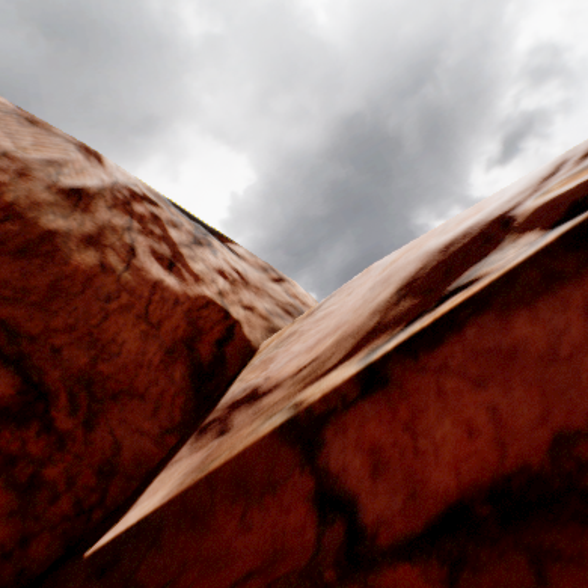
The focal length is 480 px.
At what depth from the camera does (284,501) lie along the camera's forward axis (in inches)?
144

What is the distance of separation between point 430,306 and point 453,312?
0.50 metres

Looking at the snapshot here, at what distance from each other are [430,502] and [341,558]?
0.68 m

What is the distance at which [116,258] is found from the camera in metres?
6.77

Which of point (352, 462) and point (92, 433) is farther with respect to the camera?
point (92, 433)

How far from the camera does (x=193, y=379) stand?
6.76 m

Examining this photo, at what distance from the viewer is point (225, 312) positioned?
7596 millimetres

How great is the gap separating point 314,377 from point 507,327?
6.82 feet

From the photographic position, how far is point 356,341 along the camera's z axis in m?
4.79

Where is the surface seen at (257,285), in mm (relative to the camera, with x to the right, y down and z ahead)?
(-667, -172, 9107)

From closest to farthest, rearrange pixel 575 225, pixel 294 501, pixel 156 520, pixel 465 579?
pixel 465 579 → pixel 575 225 → pixel 294 501 → pixel 156 520

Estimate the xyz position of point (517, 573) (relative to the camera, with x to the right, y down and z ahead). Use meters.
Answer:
(1.21, 1.50, 2.62)

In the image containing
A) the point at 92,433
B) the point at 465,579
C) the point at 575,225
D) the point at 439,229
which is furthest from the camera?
the point at 439,229

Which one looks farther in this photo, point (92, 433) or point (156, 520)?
point (92, 433)

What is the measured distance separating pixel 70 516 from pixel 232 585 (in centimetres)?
271

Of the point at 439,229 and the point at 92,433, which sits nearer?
the point at 92,433

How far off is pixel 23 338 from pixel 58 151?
125 inches

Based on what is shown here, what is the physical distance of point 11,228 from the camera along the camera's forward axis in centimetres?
582

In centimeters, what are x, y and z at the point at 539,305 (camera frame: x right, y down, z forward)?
(161, 7, 308)

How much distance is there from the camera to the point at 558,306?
9.84ft

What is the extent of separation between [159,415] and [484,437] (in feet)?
14.3

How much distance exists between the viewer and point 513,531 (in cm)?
270

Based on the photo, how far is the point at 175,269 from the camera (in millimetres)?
7615
